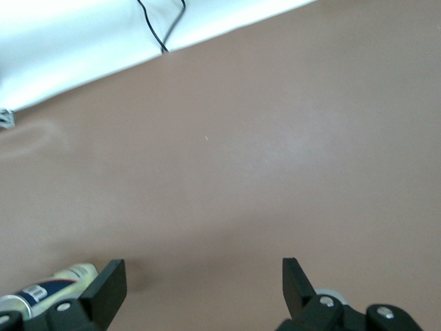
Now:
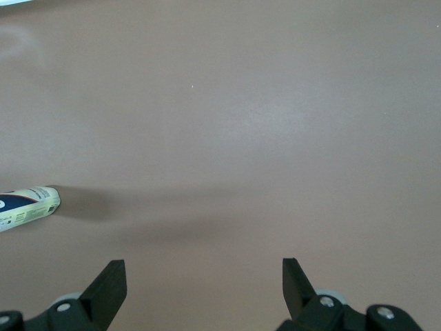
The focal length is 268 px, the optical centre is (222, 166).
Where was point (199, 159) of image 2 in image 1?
[227, 208]
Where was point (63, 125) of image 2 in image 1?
[91, 200]
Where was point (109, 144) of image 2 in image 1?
[137, 209]
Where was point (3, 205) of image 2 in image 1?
[44, 292]
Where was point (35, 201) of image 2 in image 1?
[74, 281]
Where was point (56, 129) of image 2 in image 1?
[86, 205]
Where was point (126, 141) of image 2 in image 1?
[152, 203]
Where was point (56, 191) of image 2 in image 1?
[93, 266]
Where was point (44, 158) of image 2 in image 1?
[78, 235]
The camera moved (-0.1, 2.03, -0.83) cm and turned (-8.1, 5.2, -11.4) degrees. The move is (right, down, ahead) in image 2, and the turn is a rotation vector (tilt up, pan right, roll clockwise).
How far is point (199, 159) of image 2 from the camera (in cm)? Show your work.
Same point in image 1: (227, 208)
Lens distortion: small
With the camera's turn undone = (227, 208) rotated by (8.1, -5.2, 11.4) degrees = (198, 168)
Parallax in y = 168 − 159 = 9 px, too small to triangulate
Estimated depth ≈ 63.8 cm
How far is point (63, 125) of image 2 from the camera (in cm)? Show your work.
Same point in image 1: (91, 200)
Lens distortion: small
With the camera's turn undone = (91, 200) rotated by (8.1, -5.2, 11.4) degrees = (59, 133)
Parallax in y = 133 − 125 = 8 px, too small to triangulate
Estimated depth ≈ 64.4 cm
